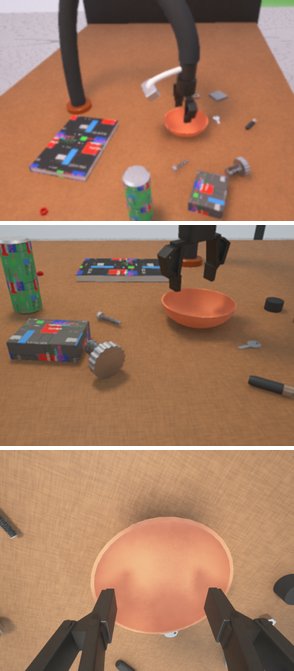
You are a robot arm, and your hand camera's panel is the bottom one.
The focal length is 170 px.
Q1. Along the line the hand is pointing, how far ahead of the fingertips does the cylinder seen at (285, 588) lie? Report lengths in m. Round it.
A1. About 0.06 metres

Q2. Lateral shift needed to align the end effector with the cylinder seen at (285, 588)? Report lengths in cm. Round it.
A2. Right by 16 centimetres

